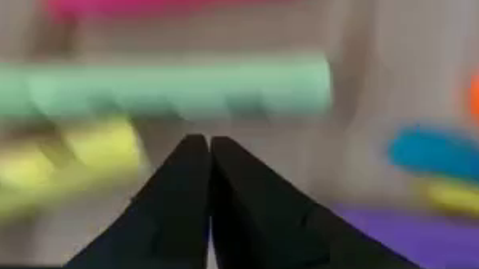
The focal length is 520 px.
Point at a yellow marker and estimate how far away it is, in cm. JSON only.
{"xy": [52, 167], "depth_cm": 15.4}
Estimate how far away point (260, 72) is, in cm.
15.6
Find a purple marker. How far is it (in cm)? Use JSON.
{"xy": [446, 244], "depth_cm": 16.3}
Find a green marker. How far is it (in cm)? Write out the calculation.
Location: (271, 85)
Edges: (134, 65), (136, 114)
Span in pixels = √((136 - 134)² + (114 - 65)²) = 49 px
Physical span ≈ 1.5 cm
Depth = focal length · physical span / span in pixels = 520 · 1.5 / 49 = 15.9 cm
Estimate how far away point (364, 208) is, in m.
0.171
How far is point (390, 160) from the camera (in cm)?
17.6
